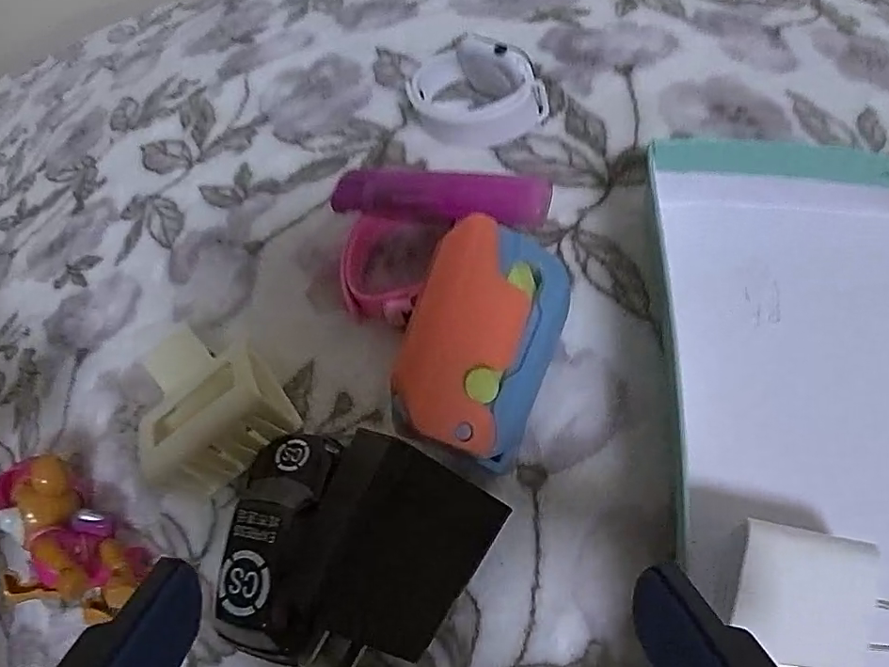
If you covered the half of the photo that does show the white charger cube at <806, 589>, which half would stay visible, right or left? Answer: left
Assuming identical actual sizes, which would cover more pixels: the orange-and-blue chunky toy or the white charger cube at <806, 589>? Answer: the white charger cube
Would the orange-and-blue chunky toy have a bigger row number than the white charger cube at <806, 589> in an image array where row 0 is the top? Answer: no
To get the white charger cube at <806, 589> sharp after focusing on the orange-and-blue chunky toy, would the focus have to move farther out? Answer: no
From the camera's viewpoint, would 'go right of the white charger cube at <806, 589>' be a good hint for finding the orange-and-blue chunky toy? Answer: no
